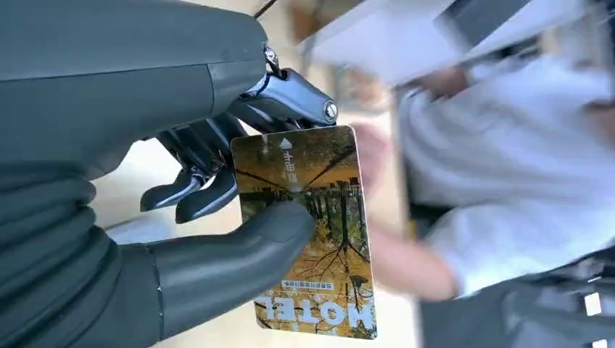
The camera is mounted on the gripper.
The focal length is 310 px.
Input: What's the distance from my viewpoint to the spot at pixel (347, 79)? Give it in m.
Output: 0.335 m
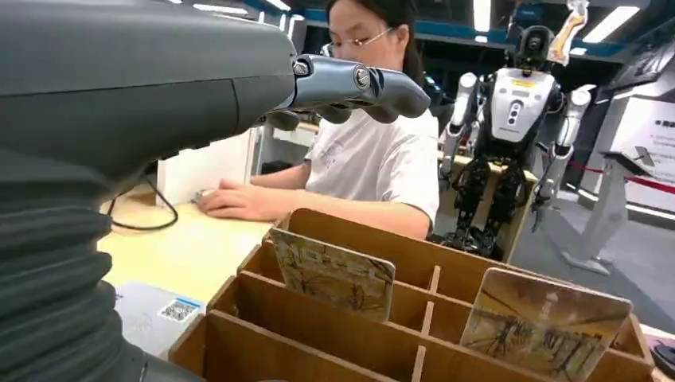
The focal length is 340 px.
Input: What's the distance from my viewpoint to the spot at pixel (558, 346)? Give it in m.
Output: 0.141 m
